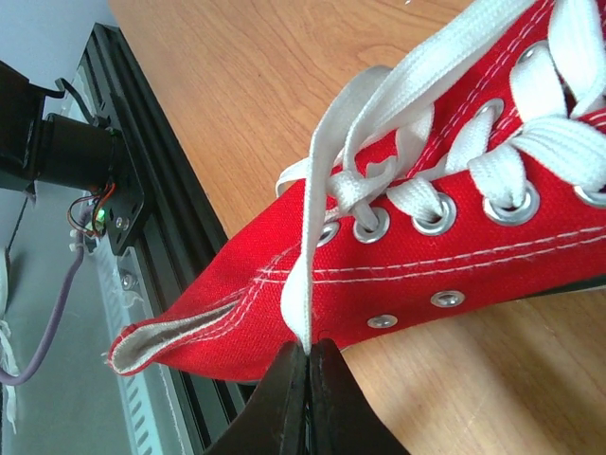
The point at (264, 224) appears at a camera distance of 14 centimetres.
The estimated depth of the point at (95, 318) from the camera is 35 centimetres.
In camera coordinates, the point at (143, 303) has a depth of 28 centimetres.
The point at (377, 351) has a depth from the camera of 15 centimetres.
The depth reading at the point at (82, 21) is 53 centimetres.
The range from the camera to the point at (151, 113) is 35 centimetres.
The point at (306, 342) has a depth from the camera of 8 centimetres.
